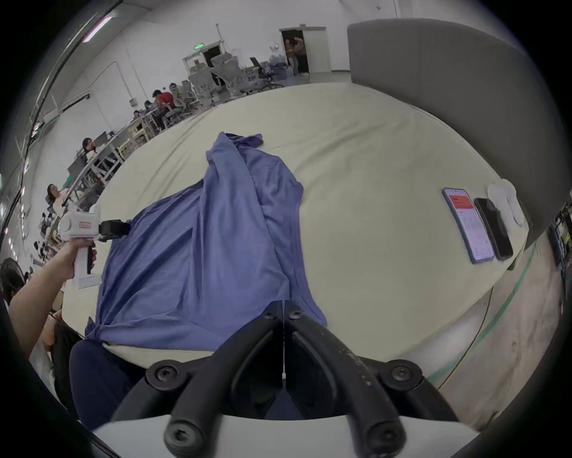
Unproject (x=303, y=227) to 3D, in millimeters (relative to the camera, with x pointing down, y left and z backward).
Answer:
(-2, -26, -253)

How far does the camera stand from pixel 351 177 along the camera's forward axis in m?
0.293

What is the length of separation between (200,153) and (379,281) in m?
0.606

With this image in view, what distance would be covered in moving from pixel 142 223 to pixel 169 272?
207 mm

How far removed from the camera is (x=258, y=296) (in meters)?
0.201

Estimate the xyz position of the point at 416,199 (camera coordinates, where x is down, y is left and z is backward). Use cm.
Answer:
(-5.4, -23.1, -24.1)

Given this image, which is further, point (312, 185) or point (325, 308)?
point (312, 185)

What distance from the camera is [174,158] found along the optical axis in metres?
0.540

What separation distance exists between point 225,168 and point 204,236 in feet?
0.543

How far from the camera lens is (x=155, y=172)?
514 mm

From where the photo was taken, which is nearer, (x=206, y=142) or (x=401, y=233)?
(x=401, y=233)

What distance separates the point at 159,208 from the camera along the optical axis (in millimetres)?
355

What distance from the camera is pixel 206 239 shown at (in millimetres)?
267

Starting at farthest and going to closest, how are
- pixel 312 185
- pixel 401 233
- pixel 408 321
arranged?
pixel 312 185 > pixel 401 233 > pixel 408 321

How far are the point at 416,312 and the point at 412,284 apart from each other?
3.8 centimetres

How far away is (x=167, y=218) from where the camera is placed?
12.80 inches

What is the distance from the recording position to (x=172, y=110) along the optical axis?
315.6 centimetres

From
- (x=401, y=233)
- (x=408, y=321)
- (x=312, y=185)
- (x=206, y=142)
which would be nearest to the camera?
(x=408, y=321)

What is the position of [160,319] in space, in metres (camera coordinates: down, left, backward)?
(0.138, 0.194, -0.189)

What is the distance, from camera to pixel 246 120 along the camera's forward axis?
58.1cm

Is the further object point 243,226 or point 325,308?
point 243,226

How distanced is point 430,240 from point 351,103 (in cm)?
64.5

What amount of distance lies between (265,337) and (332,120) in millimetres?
572
